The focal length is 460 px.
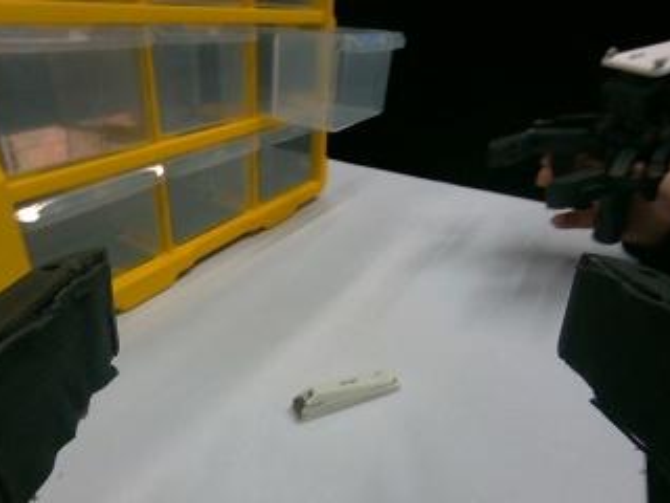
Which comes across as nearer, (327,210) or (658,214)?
(658,214)

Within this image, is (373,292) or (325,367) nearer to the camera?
(325,367)

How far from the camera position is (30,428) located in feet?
0.203

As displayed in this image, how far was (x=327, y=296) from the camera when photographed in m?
0.392

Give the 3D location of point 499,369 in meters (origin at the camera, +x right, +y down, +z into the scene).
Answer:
(0.113, 0.082, 0.326)

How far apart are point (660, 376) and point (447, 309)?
1.049ft

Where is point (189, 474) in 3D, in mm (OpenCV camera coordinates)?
(-76, 117, 230)

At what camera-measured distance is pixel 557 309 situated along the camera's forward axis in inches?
15.71

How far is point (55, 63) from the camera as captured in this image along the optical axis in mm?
260

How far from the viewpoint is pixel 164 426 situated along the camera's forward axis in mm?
256

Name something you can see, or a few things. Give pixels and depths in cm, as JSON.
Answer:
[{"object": "clipper", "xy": [346, 395], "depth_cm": 27.9}]

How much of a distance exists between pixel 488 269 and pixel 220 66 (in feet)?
1.023

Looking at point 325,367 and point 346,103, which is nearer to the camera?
point 325,367

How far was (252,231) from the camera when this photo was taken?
0.490 meters

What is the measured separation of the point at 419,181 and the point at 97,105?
1.554ft

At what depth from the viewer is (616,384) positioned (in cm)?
8.1

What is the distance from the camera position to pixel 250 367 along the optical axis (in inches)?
12.03

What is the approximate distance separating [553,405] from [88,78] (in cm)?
36.5
